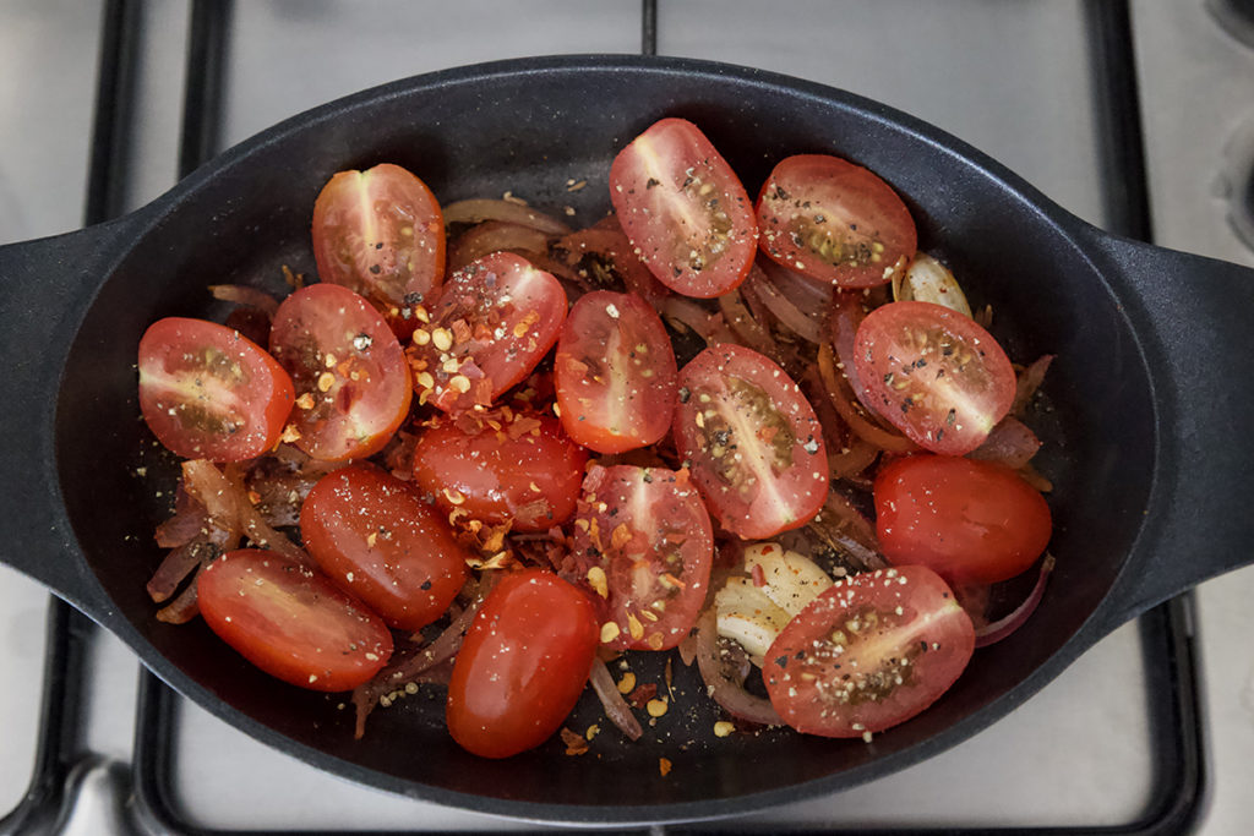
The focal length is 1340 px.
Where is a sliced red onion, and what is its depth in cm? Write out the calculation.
Position in the image: (503, 214)
Edge pixels: (445, 207), (570, 227)
Span in pixels = sqrt((570 - 445)^2 + (227 - 207)^2) = 127 px
Real span ≈ 2.9 cm
Distance from the camera = focal length * real span / span in pixels = 1340 * 2.9 / 127 = 30.6 cm
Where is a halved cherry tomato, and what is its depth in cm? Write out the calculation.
Position in the image: (868, 651)
Edge pixels: (773, 701), (960, 607)
Span in pixels = sqrt((960 - 773)^2 + (701 - 607)^2) = 209 px
Real span ≈ 4.3 cm
Distance from the camera = focal length * real span / span in pixels = 1340 * 4.3 / 209 = 27.6 cm
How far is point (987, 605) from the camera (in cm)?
29.3
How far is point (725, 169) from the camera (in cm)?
29.1
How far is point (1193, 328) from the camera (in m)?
0.269
